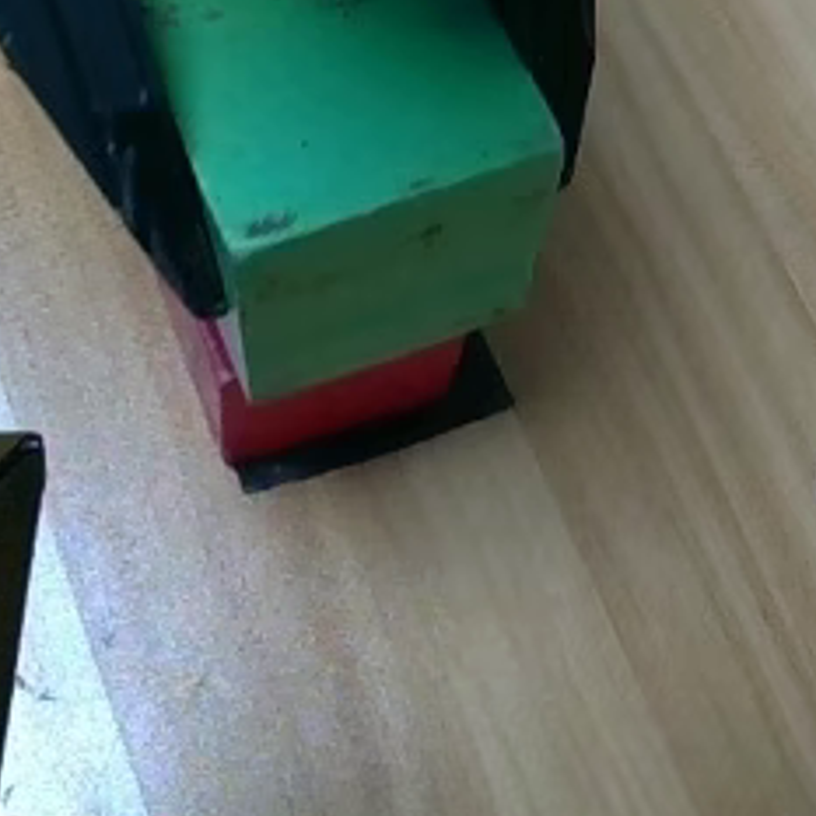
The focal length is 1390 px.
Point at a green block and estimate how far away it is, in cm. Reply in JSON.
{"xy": [372, 138], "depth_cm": 15.6}
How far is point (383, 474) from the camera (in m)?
0.232
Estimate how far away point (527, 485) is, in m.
0.232
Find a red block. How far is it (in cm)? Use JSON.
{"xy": [316, 422], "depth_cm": 22.4}
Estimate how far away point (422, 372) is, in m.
0.221
